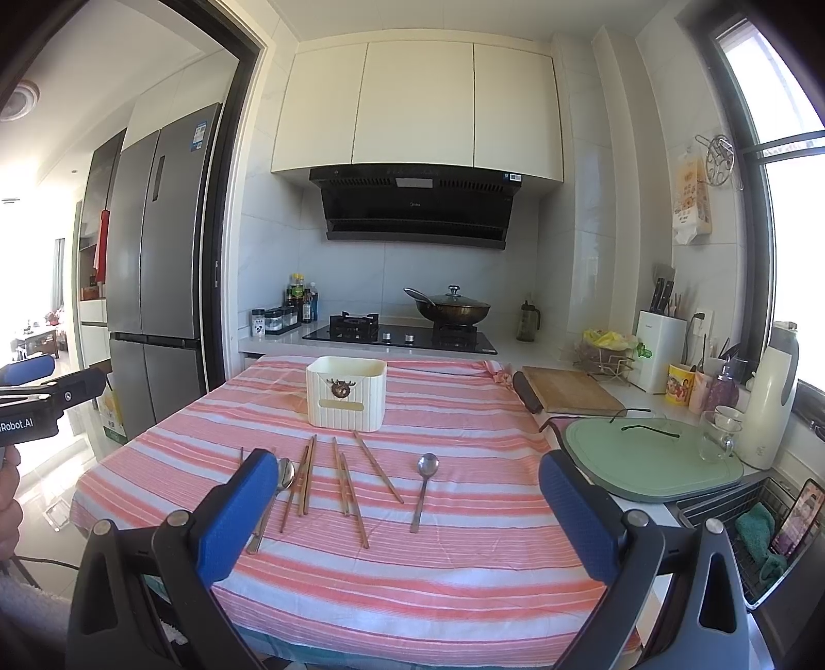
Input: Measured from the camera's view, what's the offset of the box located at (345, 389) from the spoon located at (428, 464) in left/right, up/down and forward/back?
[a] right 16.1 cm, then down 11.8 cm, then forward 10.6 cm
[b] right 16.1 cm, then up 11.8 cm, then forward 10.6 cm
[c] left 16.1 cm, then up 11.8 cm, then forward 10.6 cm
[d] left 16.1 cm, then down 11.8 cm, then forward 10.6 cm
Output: c
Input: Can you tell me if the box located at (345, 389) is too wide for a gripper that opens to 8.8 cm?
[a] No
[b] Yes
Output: b
